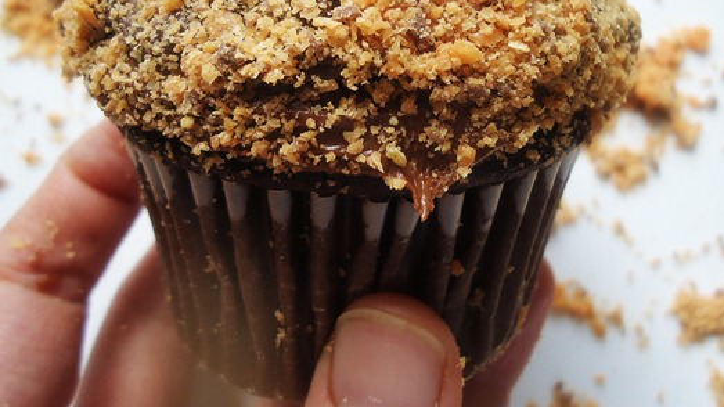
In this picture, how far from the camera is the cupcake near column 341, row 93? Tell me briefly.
It's roughly 16.7 cm from the lens.

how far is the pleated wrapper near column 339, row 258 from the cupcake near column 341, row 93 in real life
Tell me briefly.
approx 2.9 cm

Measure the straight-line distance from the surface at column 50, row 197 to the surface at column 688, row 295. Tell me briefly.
About 11.0 cm, straight-line.

